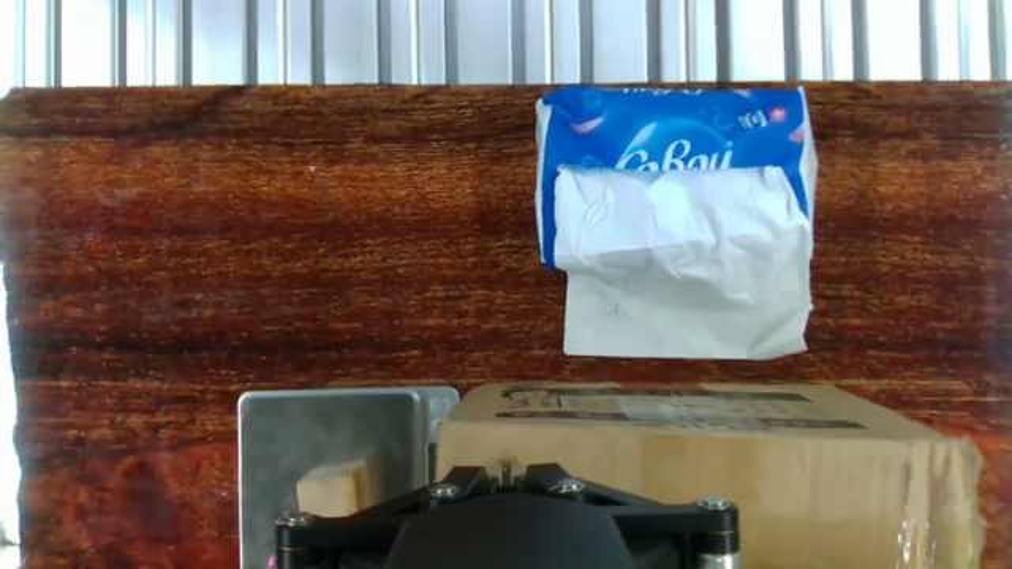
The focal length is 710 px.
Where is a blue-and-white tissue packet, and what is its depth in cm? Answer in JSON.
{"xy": [675, 198], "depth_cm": 37.3}
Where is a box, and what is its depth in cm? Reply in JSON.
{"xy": [848, 482], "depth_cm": 27.0}
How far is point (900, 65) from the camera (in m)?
0.42
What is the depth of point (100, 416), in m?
0.43
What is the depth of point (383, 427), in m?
0.41
